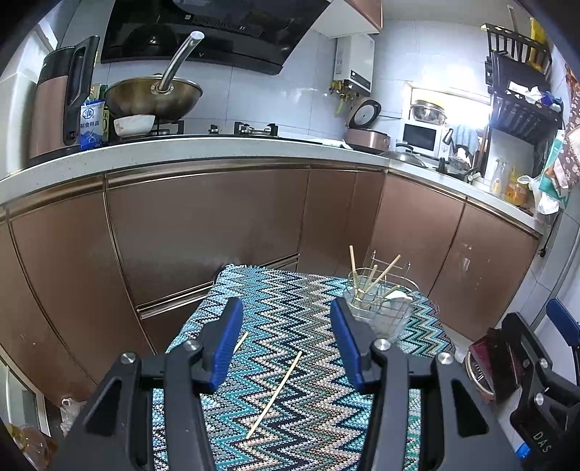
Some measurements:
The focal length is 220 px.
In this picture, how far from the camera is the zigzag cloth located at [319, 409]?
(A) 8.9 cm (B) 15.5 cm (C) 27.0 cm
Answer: C
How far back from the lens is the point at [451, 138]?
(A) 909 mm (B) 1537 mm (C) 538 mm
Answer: A
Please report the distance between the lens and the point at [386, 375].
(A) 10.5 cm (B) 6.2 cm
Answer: B
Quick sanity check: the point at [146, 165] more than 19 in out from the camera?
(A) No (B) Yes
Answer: A
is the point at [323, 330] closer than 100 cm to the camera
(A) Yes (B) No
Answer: A
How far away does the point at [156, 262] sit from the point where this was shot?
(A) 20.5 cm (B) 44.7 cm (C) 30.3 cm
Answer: B
